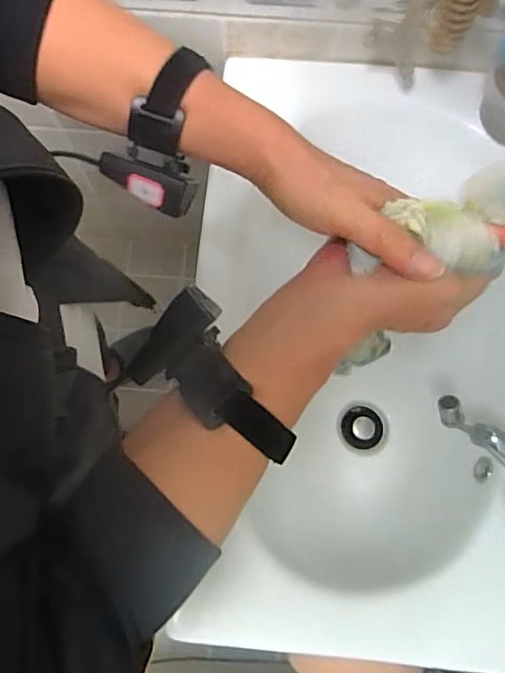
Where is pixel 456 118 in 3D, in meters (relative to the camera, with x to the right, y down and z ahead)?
(0.276, -0.305, 0.735)

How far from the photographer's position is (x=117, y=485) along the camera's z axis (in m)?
0.359

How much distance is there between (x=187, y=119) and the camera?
13.11 inches

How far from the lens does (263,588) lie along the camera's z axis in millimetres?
634

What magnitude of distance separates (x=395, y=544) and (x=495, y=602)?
118mm

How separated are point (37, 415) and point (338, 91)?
0.624 metres

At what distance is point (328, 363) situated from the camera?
342 millimetres

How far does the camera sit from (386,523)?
2.393 ft

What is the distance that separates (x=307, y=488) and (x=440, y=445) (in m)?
0.185

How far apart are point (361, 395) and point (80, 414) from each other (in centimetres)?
49.0

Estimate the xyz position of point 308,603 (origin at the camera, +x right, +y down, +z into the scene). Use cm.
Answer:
(5.4, 26.8, 62.2)

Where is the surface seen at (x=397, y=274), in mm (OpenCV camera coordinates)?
(85, -41, 334)

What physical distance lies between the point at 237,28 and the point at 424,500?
0.651 meters

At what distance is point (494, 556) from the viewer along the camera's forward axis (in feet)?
2.071

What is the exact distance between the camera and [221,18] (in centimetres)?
66.2

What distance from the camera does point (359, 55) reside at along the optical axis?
72.3 centimetres

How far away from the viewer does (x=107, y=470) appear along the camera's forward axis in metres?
0.364

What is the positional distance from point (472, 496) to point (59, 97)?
25.39 inches
